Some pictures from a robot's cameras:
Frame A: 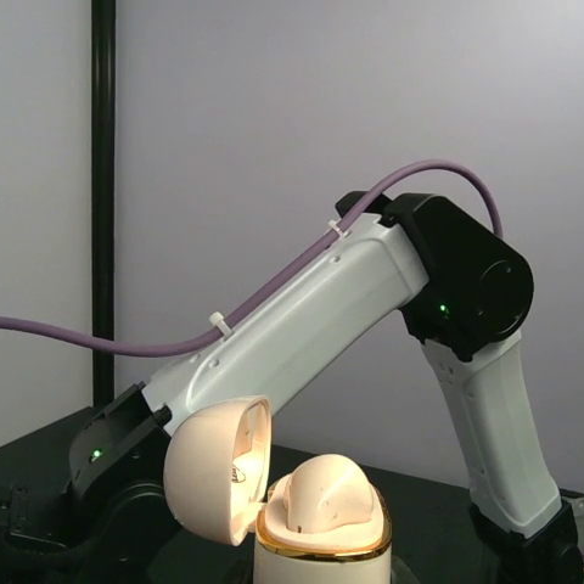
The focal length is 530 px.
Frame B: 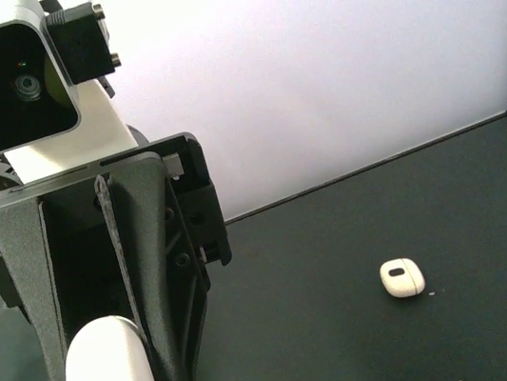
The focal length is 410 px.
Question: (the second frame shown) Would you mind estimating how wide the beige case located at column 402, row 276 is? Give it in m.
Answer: around 0.048 metres

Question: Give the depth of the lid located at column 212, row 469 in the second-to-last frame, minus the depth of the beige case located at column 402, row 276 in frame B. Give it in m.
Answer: -0.256 metres

